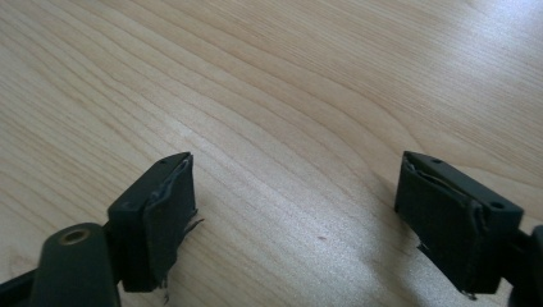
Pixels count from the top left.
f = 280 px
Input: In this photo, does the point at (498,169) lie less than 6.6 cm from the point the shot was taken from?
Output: no
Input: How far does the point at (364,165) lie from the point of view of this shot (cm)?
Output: approximately 11.3 cm
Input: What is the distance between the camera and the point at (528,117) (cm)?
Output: approximately 12.3 cm
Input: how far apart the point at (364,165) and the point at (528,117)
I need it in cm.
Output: approximately 8.0 cm
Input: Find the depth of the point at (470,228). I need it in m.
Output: approximately 0.062 m
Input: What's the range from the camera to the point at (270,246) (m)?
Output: approximately 0.098 m
